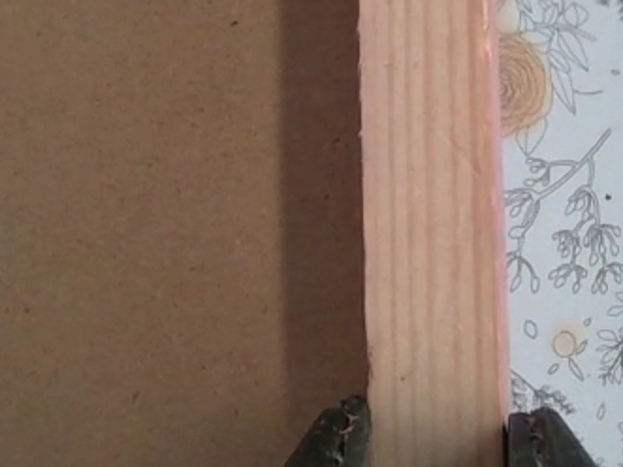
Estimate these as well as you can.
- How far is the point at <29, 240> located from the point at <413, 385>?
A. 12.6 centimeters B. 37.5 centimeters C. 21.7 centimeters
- A
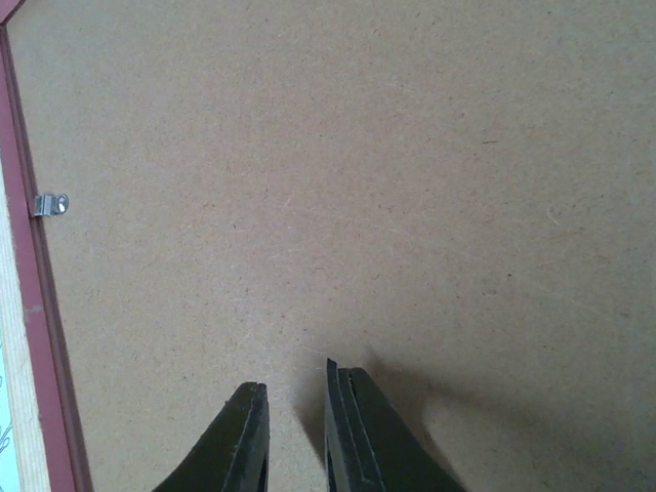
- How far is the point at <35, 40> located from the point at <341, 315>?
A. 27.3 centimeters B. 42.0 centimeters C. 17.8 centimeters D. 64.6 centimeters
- C
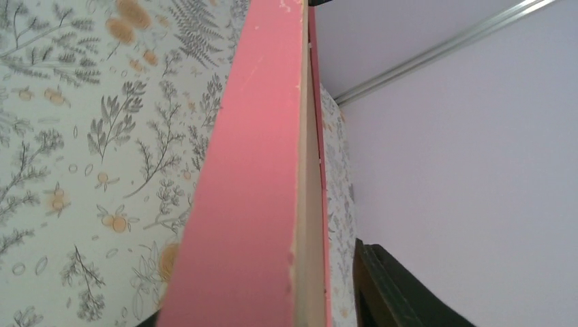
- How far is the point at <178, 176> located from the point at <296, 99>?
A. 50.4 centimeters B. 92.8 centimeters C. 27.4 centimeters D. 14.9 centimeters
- C
